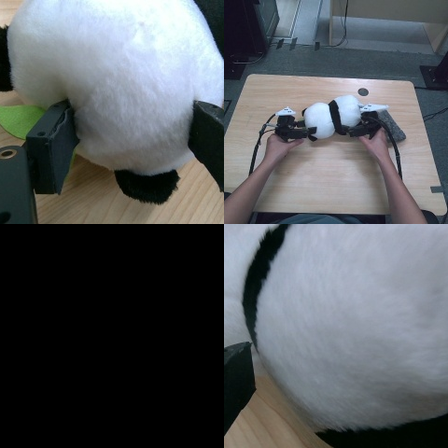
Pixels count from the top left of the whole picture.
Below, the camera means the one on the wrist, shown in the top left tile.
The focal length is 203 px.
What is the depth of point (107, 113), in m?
0.099
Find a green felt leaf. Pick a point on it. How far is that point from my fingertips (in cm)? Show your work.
Where the fingertips would meet: pixel (130, 115), depth: about 11.2 cm
Green felt leaf: pixel (14, 119), depth: about 12.8 cm
Forward = object depth - fingertip depth = 12.8 - 11.2 = 1.6 cm
Right of the fingertips: about -7.2 cm
Down from the fingertips: about 0.3 cm
Total distance = sqrt(forward^2 + right^2 + down^2) = sqrt(1.6^2 + (-7.2)^2 + 0.3^2) = 7.4 cm
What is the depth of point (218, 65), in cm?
11.5
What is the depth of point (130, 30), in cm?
9.4
